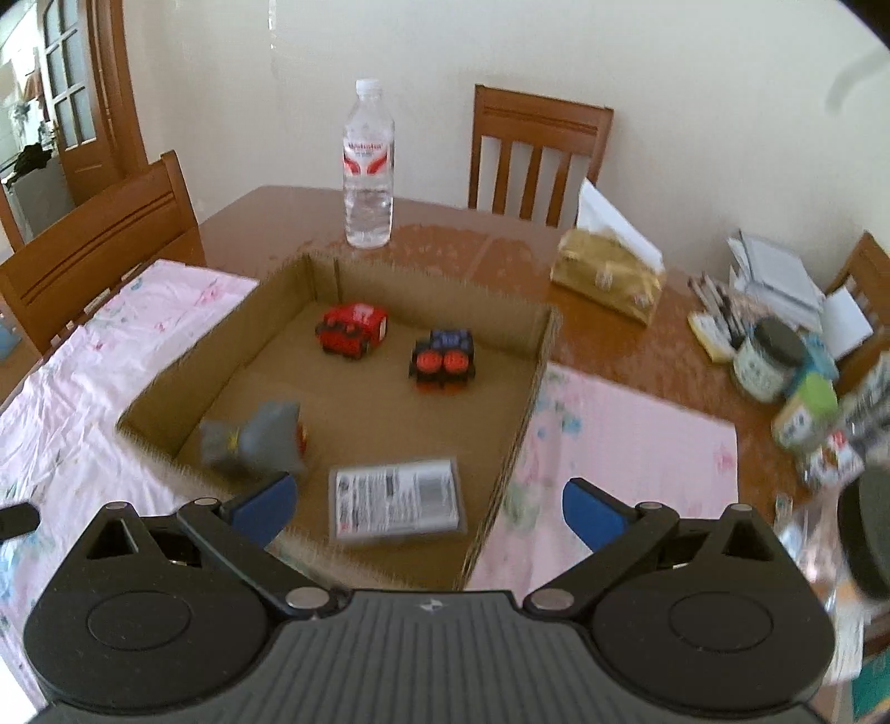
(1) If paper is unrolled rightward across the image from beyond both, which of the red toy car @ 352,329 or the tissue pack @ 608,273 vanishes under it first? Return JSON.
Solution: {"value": "the red toy car"}
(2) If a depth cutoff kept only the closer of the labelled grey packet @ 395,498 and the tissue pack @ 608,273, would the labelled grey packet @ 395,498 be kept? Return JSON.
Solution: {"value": "yes"}
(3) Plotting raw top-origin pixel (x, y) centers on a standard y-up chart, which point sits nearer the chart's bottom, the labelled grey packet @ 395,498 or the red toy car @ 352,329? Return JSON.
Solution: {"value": "the red toy car"}
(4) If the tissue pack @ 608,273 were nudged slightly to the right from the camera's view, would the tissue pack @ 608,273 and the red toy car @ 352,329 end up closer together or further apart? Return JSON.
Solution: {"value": "further apart"}
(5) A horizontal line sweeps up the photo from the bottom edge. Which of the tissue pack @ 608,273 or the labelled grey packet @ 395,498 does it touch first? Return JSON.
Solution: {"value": "the labelled grey packet"}
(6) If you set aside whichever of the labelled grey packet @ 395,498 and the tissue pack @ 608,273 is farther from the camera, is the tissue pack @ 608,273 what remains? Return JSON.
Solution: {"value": "no"}
